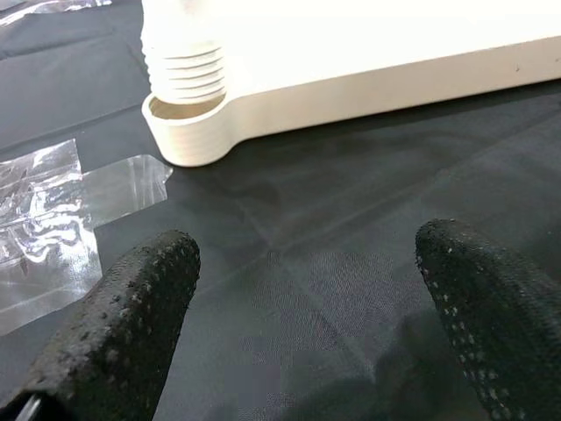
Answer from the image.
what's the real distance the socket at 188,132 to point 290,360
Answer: 13.7 centimetres
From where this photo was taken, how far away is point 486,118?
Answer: 23.5 centimetres
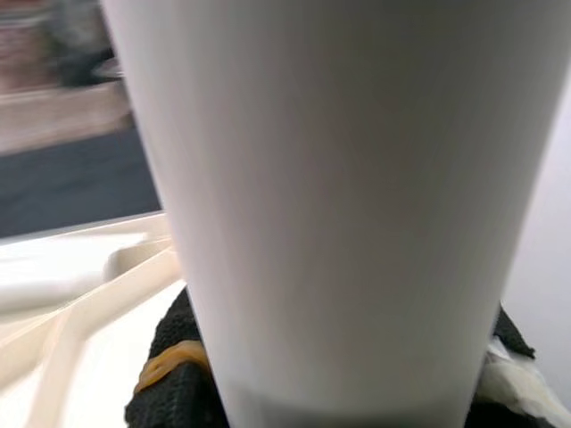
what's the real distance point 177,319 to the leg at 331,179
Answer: 4.9 centimetres
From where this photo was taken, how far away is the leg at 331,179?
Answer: 4.2 centimetres
